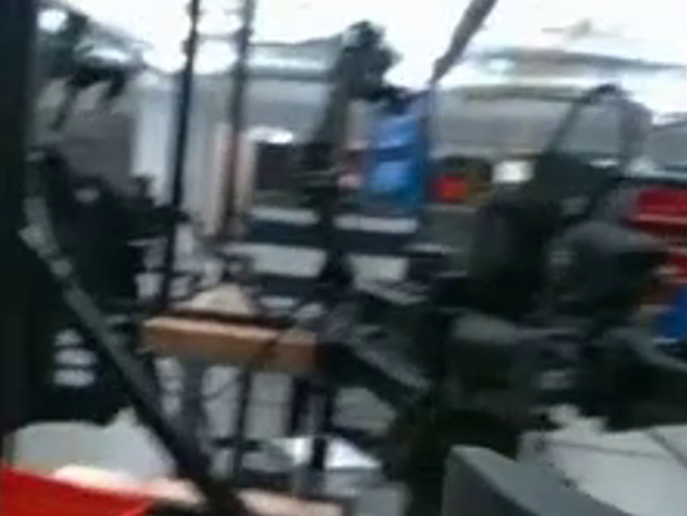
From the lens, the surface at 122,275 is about 2.64m away.
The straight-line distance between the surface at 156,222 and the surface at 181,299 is 0.50m.
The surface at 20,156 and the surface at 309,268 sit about 1.67m from each other.
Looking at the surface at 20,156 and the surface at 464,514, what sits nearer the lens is the surface at 464,514.
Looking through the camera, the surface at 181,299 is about 2.30m away.
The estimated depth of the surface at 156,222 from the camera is 2.73m.
